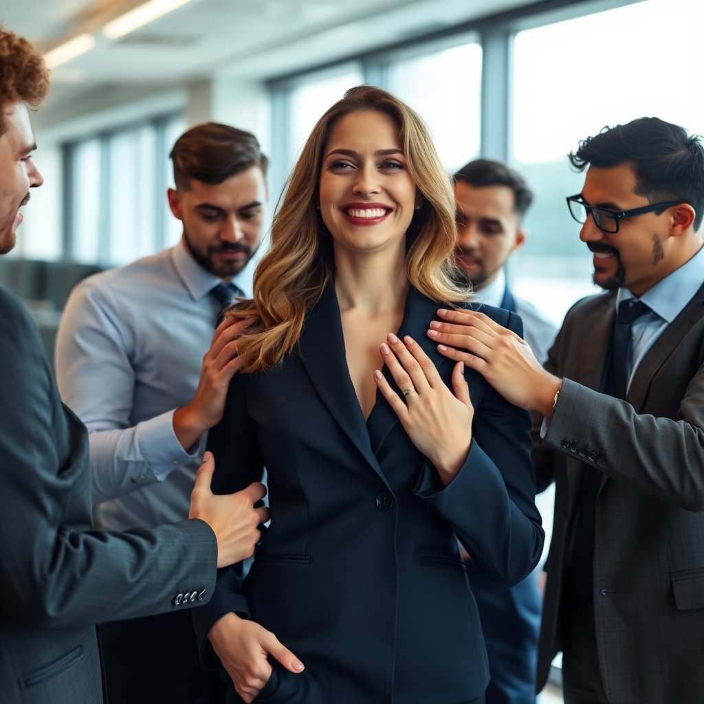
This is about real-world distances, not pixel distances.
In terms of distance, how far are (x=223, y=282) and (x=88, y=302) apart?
0.41m

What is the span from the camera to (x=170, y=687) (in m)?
2.07

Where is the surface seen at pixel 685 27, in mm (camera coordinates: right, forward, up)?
(1753, 4141, 1709)

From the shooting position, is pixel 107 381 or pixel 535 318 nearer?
pixel 107 381

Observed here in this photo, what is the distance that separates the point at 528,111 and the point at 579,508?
148 inches

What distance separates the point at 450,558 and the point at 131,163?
1091 cm

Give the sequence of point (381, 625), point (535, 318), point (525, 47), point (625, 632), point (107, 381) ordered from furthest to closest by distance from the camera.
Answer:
point (525, 47)
point (535, 318)
point (107, 381)
point (625, 632)
point (381, 625)

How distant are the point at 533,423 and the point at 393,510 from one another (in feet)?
2.88

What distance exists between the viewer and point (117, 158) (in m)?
11.9

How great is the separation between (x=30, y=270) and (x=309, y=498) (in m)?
7.95

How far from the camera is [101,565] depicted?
4.07 ft

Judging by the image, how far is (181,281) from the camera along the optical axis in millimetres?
2469

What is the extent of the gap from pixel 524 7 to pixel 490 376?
4.18 meters

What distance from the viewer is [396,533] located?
1.54 m

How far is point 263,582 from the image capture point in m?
1.61

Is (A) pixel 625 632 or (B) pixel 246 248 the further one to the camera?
(B) pixel 246 248

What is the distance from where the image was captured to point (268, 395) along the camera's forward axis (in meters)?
1.64

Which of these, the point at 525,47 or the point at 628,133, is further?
the point at 525,47

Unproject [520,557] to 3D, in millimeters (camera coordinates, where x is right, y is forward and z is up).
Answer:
(335, 1561, -408)

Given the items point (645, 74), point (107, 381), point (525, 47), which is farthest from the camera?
point (525, 47)

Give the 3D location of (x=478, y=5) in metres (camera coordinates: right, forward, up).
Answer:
(0.82, 5.12, 2.25)

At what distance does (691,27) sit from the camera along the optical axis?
4.11m

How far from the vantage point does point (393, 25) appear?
5.74 metres
